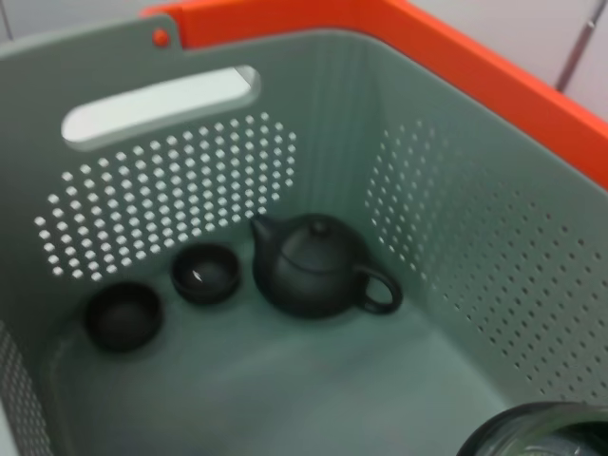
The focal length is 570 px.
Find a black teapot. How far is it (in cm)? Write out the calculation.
Pixel: (313, 266)
Edges: (253, 266), (377, 266)
Size in pixels = 377 - 253 = 124 px
Actual size ≈ 8.6 cm
Depth = focal length * actual size / size in pixels = 570 * 8.6 / 124 = 39.5 cm
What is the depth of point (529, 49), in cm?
30.7
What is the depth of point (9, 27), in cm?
55.4
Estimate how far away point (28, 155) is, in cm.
28.4
